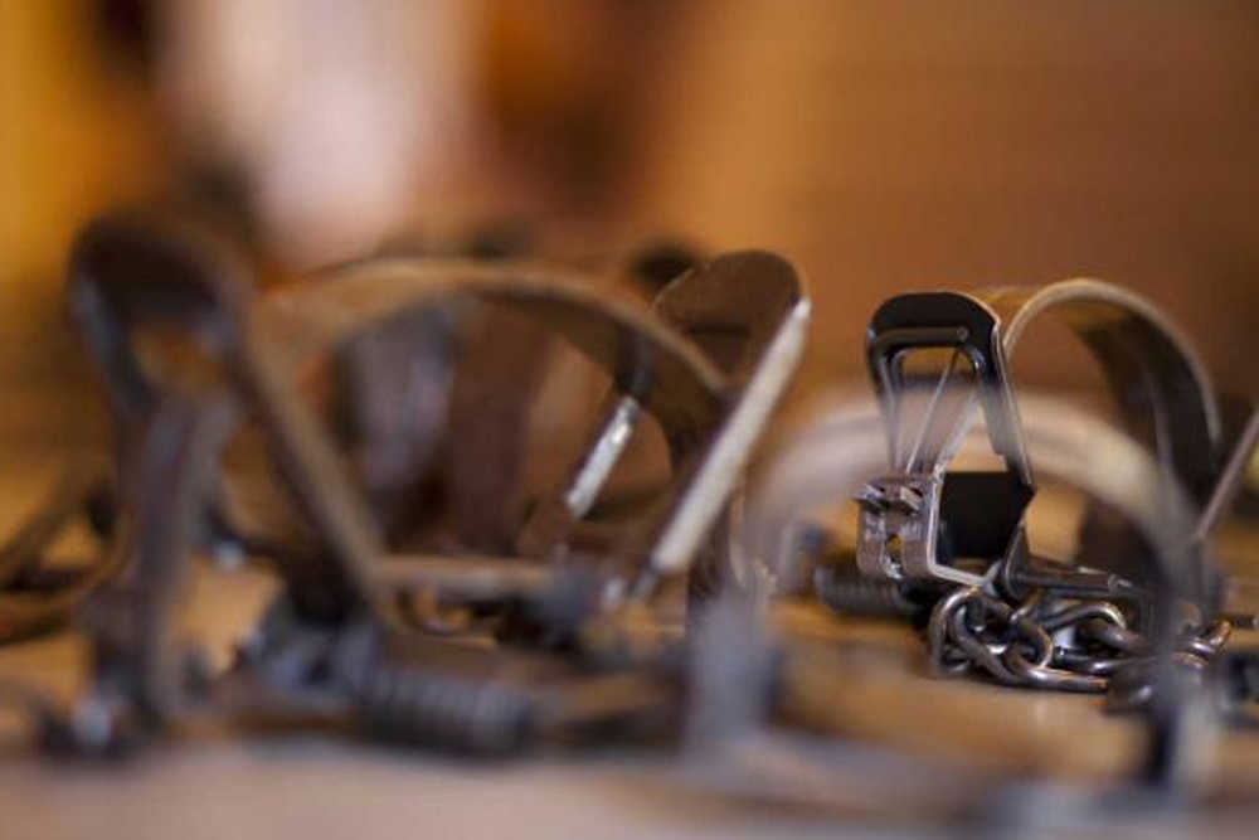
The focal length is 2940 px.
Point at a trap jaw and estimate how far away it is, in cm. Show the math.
Position in the image: (931, 438)
Opposite edges: (938, 582), (943, 292)
Apparent size = √((943 − 938)² + (582 − 292)²) = 290 px
True size ≈ 7.7 cm
Distance = focal length × true size ÷ apparent size = 2940 × 7.7 ÷ 290 = 78.1 cm
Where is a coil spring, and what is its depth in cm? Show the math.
Position in the image: (445, 710)
Opposite edges: (356, 697), (531, 726)
Apparent size = √((531 − 356)² + (726 − 697)²) = 177 px
True size ≈ 4.2 cm
Distance = focal length × true size ÷ apparent size = 2940 × 4.2 ÷ 177 = 69.8 cm
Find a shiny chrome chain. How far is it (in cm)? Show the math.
Position in the image: (1056, 644)
Opposite edges: (928, 631), (1213, 656)
Apparent size = √((1213 − 928)² + (656 − 631)²) = 286 px
True size ≈ 7.9 cm
Distance = focal length × true size ÷ apparent size = 2940 × 7.9 ÷ 286 = 81.2 cm
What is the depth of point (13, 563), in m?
0.946
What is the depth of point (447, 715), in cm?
69.3
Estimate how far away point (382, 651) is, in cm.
70.4
